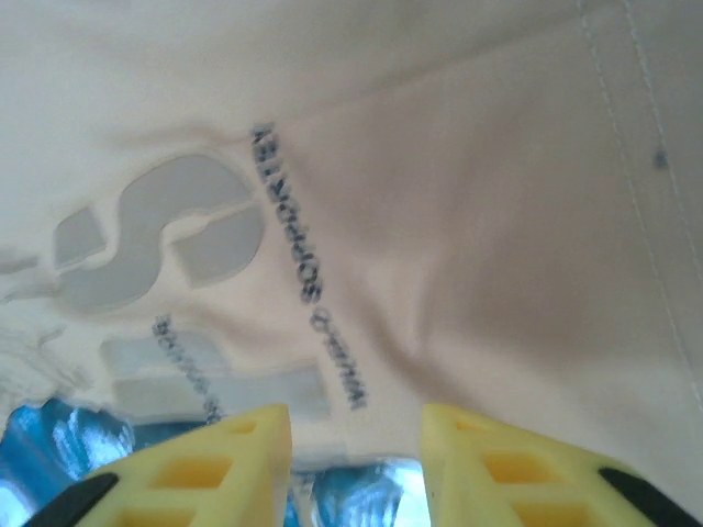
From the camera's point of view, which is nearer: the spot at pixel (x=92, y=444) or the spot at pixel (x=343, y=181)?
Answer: The spot at pixel (x=343, y=181).
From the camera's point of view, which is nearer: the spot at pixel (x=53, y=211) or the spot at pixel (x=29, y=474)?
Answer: The spot at pixel (x=53, y=211).
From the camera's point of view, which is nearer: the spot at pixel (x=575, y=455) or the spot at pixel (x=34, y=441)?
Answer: The spot at pixel (x=575, y=455).
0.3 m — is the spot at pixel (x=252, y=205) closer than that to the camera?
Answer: Yes.
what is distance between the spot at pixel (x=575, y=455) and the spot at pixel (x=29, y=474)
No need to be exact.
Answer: ~0.27 m.
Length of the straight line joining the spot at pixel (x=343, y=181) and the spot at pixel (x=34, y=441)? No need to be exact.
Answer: ~0.22 m.
